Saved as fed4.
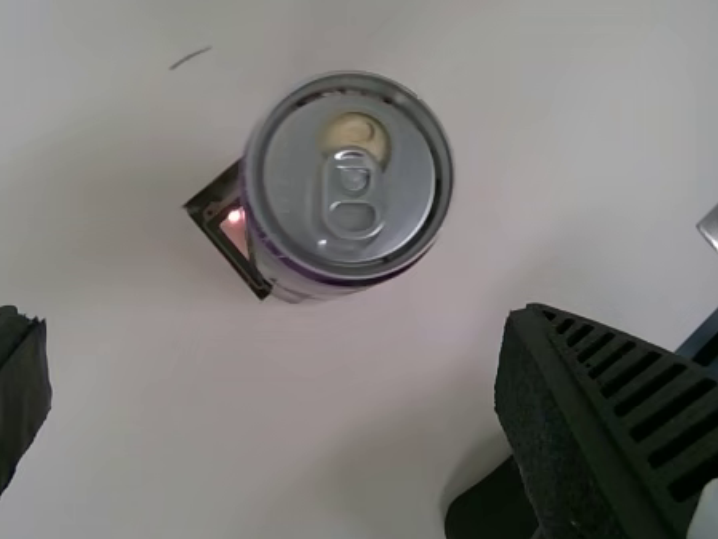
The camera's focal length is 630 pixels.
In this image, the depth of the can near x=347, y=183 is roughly 161mm.
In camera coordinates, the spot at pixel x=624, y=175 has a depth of 343mm.
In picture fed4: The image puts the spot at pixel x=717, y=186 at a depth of 351mm.
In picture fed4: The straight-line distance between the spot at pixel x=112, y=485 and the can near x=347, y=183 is 208mm.
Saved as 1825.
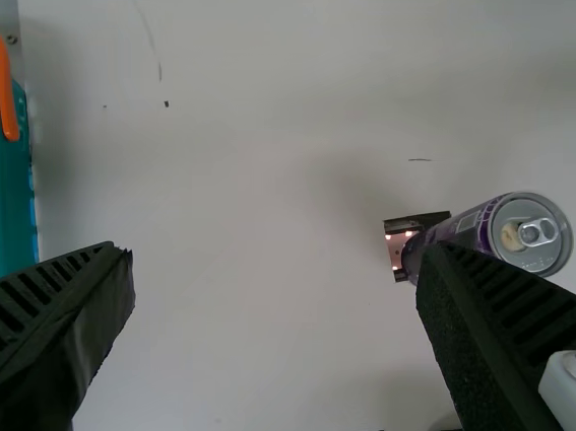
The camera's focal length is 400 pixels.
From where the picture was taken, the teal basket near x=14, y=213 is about 320mm away.
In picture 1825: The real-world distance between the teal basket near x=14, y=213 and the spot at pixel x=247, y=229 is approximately 187mm.
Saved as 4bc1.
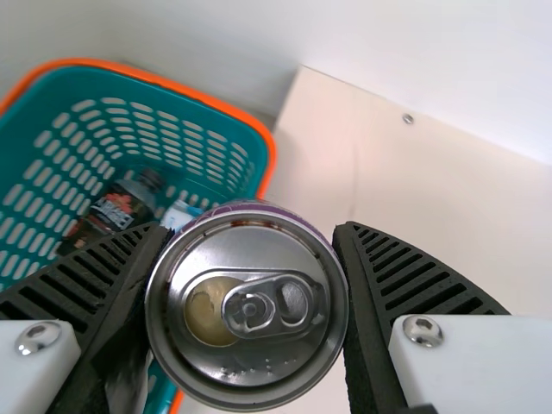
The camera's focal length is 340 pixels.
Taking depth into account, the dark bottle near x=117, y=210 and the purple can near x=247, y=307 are 399mm apart.
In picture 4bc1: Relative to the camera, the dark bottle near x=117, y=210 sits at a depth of 438mm.
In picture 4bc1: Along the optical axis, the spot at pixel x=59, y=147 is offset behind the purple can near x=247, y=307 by 299mm.
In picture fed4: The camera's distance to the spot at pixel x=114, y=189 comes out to 296mm.
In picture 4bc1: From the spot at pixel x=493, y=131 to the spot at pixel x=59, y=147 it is 566mm.
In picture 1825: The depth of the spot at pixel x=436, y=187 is 394mm.
